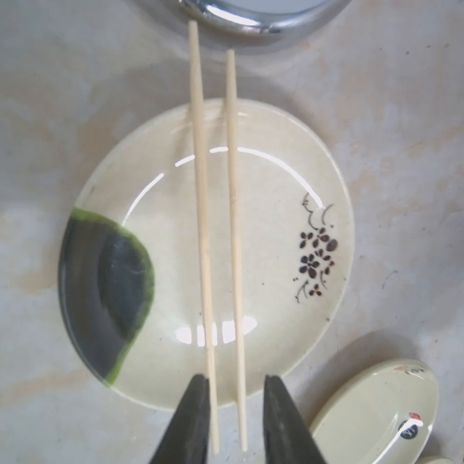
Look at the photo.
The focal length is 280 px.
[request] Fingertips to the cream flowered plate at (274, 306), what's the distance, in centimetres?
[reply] 8.5 cm.
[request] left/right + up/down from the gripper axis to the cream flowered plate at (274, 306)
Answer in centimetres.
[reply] 2.8 cm right, 3.3 cm down.
